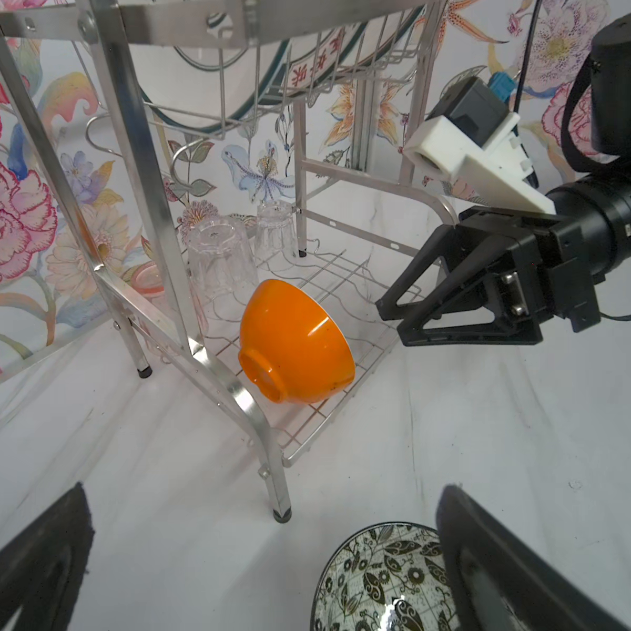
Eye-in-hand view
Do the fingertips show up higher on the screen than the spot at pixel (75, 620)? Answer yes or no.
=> Yes
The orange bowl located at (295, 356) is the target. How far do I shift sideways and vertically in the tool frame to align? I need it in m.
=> 0.027 metres right, 0.069 metres down
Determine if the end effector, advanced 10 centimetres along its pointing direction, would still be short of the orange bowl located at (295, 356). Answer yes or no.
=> Yes
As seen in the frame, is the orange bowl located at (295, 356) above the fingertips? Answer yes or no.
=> Yes
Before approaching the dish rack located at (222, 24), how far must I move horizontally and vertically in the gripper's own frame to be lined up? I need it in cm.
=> 1.2 centimetres left, 11.2 centimetres up
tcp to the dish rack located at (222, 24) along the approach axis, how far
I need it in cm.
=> ~7.8 centimetres
